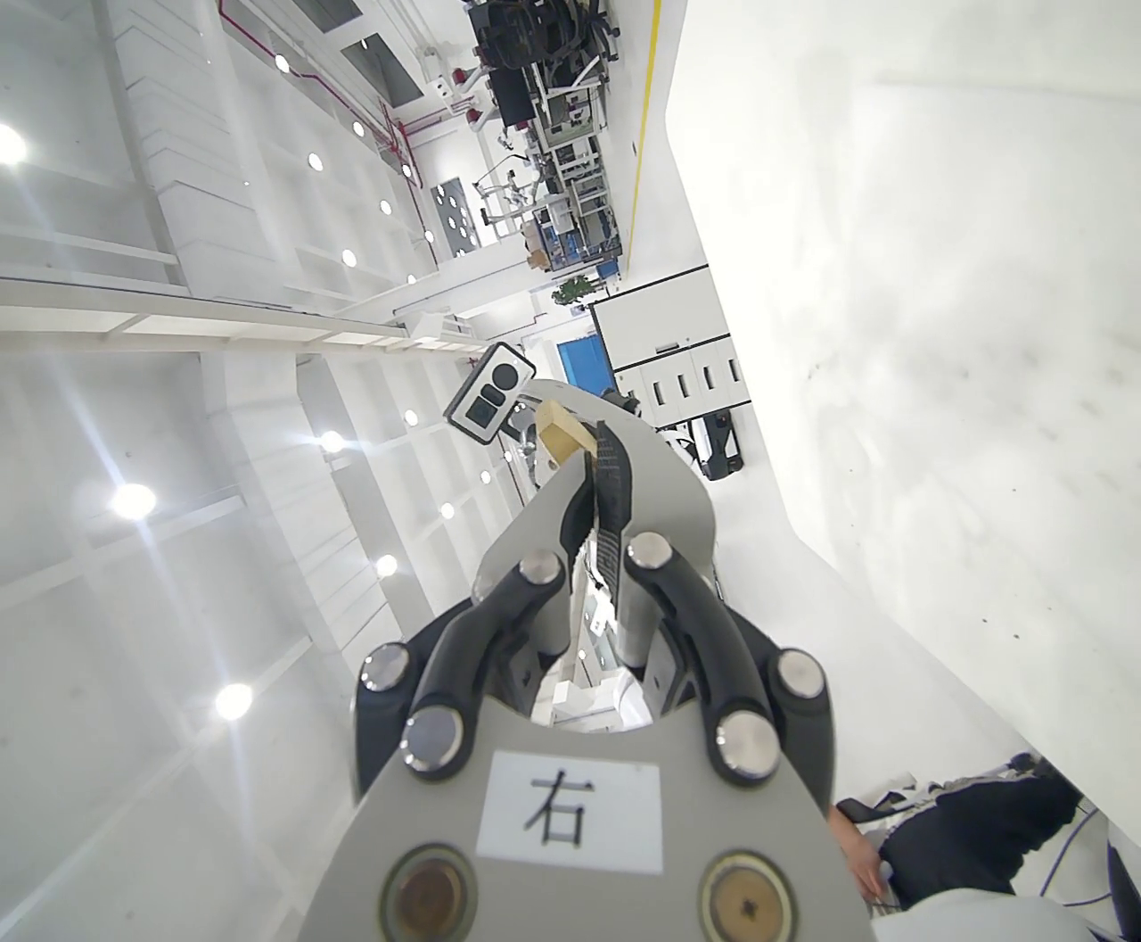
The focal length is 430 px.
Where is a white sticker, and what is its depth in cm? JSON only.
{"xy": [548, 809], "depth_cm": 5.1}
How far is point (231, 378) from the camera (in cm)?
295.1
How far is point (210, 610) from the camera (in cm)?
255.1
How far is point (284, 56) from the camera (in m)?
3.918
